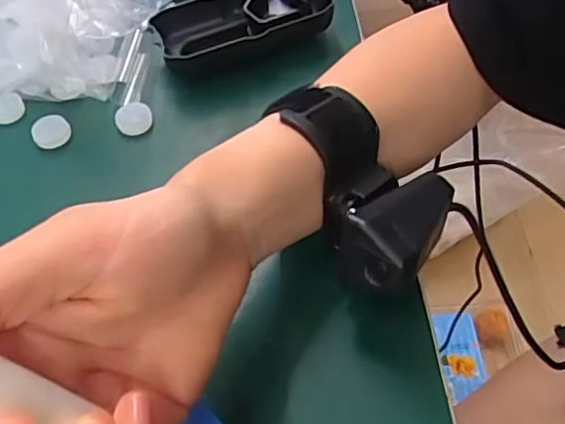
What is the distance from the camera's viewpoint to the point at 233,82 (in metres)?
0.367

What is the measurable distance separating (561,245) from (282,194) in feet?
3.347

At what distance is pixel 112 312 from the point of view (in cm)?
17.1

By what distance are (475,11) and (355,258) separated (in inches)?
5.78

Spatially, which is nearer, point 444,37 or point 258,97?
point 444,37

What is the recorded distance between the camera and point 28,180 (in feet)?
1.095

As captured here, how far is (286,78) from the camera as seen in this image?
14.71 inches

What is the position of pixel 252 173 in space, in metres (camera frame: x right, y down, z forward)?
(-0.012, -0.015, 0.225)

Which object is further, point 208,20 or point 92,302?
point 208,20

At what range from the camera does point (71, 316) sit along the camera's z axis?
167mm

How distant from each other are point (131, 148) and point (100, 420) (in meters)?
0.214

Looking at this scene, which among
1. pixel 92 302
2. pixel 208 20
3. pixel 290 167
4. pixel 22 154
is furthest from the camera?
pixel 208 20

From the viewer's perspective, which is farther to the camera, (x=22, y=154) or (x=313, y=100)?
(x=22, y=154)

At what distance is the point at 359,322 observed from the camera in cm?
26.9

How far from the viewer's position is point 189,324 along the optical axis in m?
0.197

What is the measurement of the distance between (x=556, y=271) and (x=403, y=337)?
36.79 inches

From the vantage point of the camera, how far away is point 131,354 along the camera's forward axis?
7.37 inches

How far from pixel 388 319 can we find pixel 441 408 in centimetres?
4.4

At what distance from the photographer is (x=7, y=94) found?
0.361 m

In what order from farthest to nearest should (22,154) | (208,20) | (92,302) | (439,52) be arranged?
(208,20) → (22,154) → (439,52) → (92,302)

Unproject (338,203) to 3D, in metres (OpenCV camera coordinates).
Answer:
(0.024, -0.004, 0.247)

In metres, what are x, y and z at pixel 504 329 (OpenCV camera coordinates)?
(0.371, 0.197, 0.983)

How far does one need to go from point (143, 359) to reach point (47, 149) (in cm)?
19.7
